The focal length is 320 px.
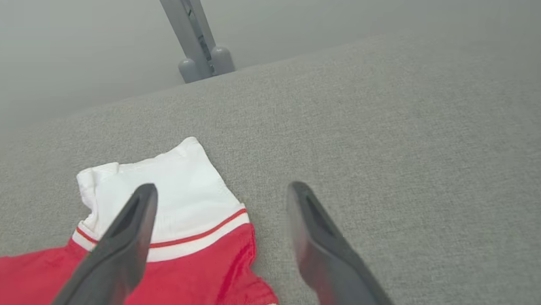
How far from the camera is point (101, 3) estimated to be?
1.787 feet

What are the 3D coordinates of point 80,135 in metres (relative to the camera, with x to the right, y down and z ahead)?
(-0.230, -0.021, 0.359)

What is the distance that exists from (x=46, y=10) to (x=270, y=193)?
58.1cm

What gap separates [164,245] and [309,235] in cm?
17.5

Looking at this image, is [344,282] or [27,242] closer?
[344,282]

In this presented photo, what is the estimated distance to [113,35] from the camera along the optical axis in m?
0.591

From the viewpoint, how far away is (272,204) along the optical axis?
0.809 feet

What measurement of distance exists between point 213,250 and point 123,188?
100 millimetres

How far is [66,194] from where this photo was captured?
0.292 metres

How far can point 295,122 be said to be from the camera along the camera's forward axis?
30.2 cm

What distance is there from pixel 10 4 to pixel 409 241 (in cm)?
71.6

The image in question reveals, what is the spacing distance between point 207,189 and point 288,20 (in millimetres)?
472

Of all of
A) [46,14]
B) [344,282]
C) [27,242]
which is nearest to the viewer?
[344,282]

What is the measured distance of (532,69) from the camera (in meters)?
0.304

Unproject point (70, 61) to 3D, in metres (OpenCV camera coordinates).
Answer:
(-0.414, -0.192, 0.618)

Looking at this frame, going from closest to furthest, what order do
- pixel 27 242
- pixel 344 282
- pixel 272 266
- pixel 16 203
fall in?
1. pixel 344 282
2. pixel 272 266
3. pixel 27 242
4. pixel 16 203

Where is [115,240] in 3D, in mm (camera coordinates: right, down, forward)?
(-39, 22, 75)

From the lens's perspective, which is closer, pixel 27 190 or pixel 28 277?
pixel 28 277

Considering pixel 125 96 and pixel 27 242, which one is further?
pixel 125 96

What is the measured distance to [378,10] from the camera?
62.9 cm

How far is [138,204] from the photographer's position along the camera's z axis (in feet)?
0.293

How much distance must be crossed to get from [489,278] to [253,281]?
0.136 meters

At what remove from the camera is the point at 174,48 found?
63.0 cm
